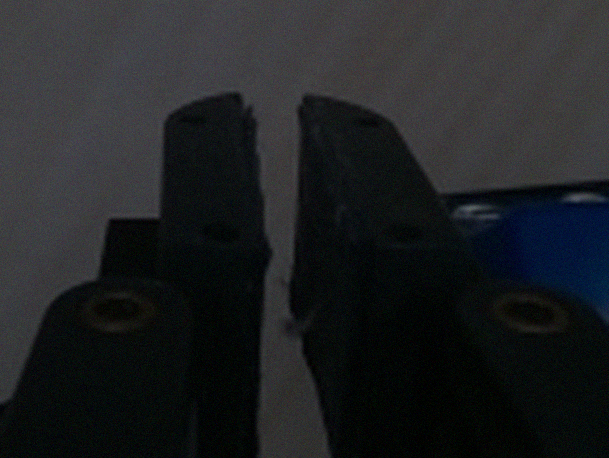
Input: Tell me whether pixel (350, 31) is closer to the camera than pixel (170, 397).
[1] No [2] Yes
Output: [1]
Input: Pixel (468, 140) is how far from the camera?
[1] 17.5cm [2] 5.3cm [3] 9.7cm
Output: [1]
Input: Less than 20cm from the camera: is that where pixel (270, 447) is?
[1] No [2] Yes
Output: [2]
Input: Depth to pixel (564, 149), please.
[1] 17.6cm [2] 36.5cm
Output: [1]
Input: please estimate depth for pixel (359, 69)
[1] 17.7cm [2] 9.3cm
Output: [1]
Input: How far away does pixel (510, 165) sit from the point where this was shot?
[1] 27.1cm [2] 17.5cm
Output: [2]
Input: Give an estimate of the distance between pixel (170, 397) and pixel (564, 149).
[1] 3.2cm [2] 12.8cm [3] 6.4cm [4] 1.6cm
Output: [2]
